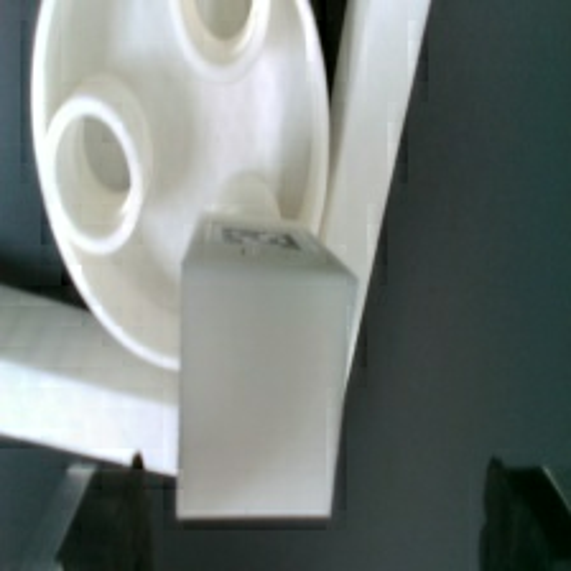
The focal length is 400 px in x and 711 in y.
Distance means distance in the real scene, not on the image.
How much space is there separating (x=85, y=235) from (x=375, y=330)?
0.442ft

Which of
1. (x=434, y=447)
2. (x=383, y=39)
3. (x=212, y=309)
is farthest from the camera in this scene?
(x=434, y=447)

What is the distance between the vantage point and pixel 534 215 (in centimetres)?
19.9

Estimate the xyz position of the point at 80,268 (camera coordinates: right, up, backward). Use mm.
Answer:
(-80, 3, -154)

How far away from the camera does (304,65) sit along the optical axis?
160 millimetres

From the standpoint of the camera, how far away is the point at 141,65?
158mm

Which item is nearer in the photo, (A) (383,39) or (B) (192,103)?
(A) (383,39)

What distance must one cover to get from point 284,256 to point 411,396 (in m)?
0.15

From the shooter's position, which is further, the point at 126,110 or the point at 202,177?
the point at 202,177

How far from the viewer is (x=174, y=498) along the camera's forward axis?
0.719ft

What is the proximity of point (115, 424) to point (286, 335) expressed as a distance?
0.12 metres

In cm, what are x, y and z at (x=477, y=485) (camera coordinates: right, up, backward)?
(11.2, -6.9, -24.1)

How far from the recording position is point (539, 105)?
184 mm

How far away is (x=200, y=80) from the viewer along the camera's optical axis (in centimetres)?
16.2

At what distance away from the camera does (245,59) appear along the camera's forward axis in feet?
0.47

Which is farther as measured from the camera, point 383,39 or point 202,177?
point 202,177

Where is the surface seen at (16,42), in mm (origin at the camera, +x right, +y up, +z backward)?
(-106, 52, -156)

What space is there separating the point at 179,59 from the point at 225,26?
0.065 ft

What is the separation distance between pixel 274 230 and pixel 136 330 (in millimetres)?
85

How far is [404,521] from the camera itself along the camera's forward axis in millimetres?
241

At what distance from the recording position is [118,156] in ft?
0.55

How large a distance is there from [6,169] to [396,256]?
0.570ft

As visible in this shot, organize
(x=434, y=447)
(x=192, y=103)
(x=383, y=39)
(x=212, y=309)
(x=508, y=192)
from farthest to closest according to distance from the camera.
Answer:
1. (x=434, y=447)
2. (x=508, y=192)
3. (x=192, y=103)
4. (x=383, y=39)
5. (x=212, y=309)
